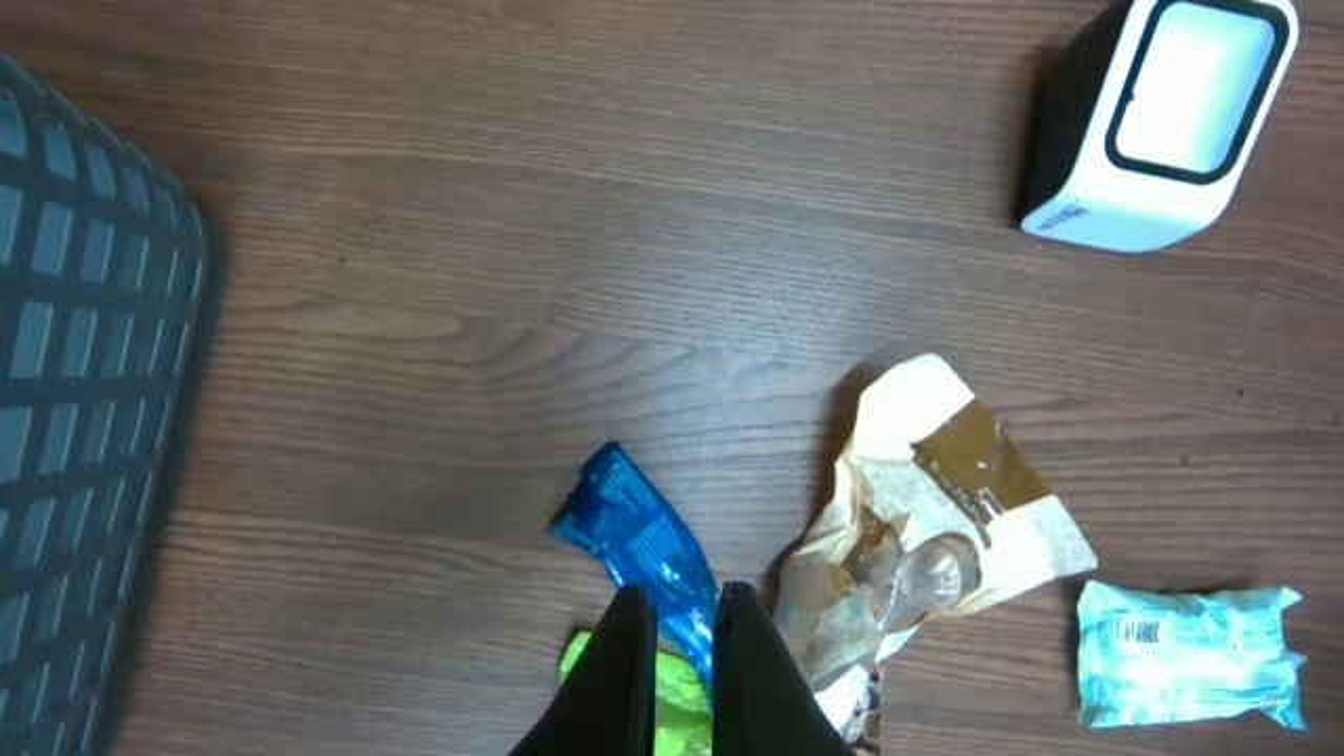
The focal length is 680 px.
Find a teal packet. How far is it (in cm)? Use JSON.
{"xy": [1187, 660], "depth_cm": 37.9}
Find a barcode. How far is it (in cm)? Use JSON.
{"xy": [1137, 631], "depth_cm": 38.2}
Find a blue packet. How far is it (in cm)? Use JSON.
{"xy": [618, 521], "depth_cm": 36.0}
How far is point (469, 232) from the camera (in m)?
0.387
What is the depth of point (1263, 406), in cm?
42.3
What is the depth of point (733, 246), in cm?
39.9
